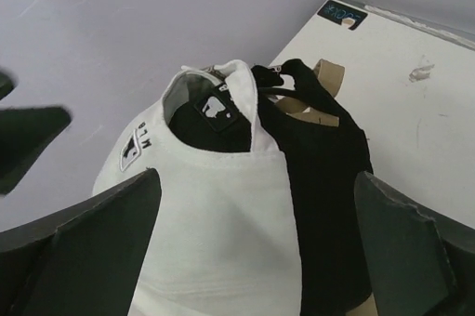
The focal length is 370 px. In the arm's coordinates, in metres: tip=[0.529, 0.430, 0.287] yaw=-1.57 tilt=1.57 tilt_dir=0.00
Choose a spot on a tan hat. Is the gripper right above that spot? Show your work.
Tan hat: pixel (330, 76)
Going straight down, the gripper lands at: (442, 312)
Offset right in the image: about 0.013 m (measured in the arm's xy plane; from this camera angle, the point appears left of the landing spot)
Offset up in the image: about 0.110 m
Image right, in the arm's axes = (cos(yaw), sin(yaw)) = (cos(-1.57), sin(-1.57)) = (0.001, -1.000)
Image up, in the arm's axes = (-sin(yaw), cos(yaw)) = (1.000, 0.001)
Move = offset right * image right + offset up * image up = 0.013 * (0.001, -1.000) + 0.110 * (1.000, 0.001) = (0.110, -0.013) m
Goal = tip + move = (0.529, 0.430) + (0.110, -0.013) = (0.639, 0.417) m
Length of the move = sqrt(0.110^2 + (-0.013)^2) = 0.111 m
Lined up (within 0.02 m)? 0.111 >= 0.02, so no
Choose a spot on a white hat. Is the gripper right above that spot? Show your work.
White hat: pixel (220, 227)
Going straight down, the gripper lands at: (442, 312)
Offset right in the image: about -0.044 m
Offset up in the image: about 0.001 m
Image right, in the arm's axes = (cos(yaw), sin(yaw)) = (cos(-1.57), sin(-1.57)) = (0.001, -1.000)
Image up, in the arm's axes = (-sin(yaw), cos(yaw)) = (1.000, 0.001)
Move = offset right * image right + offset up * image up = -0.044 * (0.001, -1.000) + 0.001 * (1.000, 0.001) = (0.001, 0.044) m
Goal = tip + move = (0.529, 0.430) + (0.001, 0.044) = (0.530, 0.474) m
Length of the move = sqrt(0.001^2 + 0.044^2) = 0.044 m
Lined up (within 0.02 m)? 0.044 >= 0.02, so no
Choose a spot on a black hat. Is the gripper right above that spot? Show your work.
Black hat: pixel (323, 190)
Going straight down, the gripper lands at: (442, 312)
Offset right in the image: about -0.008 m
Offset up in the image: about 0.034 m
Image right, in the arm's axes = (cos(yaw), sin(yaw)) = (cos(-1.57), sin(-1.57)) = (0.001, -1.000)
Image up, in the arm's axes = (-sin(yaw), cos(yaw)) = (1.000, 0.001)
Move = offset right * image right + offset up * image up = -0.008 * (0.001, -1.000) + 0.034 * (1.000, 0.001) = (0.034, 0.008) m
Goal = tip + move = (0.529, 0.430) + (0.034, 0.008) = (0.563, 0.438) m
Length of the move = sqrt(0.034^2 + 0.008^2) = 0.035 m
Lined up (within 0.02 m)? 0.035 >= 0.02, so no
